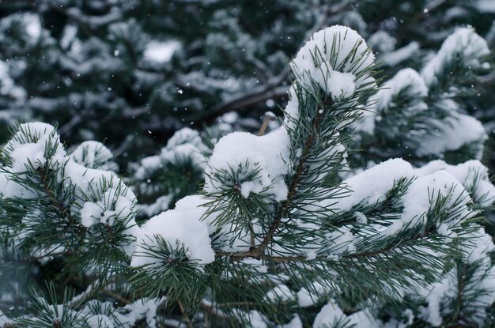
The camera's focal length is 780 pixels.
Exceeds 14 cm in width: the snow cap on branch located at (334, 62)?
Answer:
No.
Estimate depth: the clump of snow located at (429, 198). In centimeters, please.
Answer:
79.4
